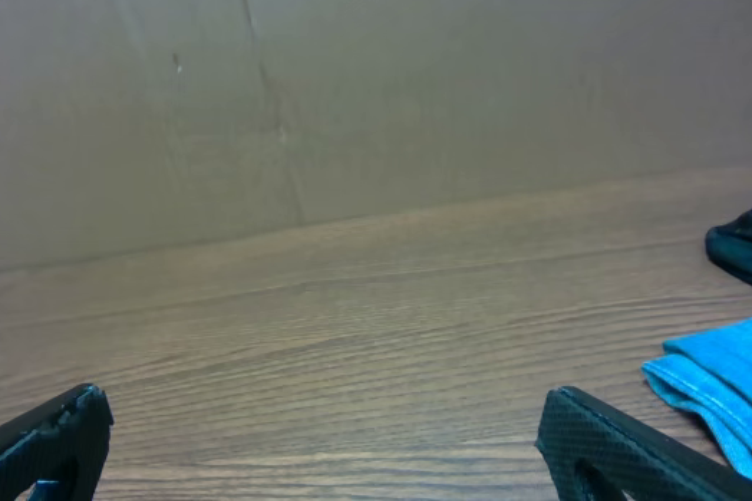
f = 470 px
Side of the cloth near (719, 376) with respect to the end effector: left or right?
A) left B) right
B
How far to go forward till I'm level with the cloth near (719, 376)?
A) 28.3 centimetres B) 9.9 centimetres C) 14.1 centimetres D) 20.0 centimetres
C
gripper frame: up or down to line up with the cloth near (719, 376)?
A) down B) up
A
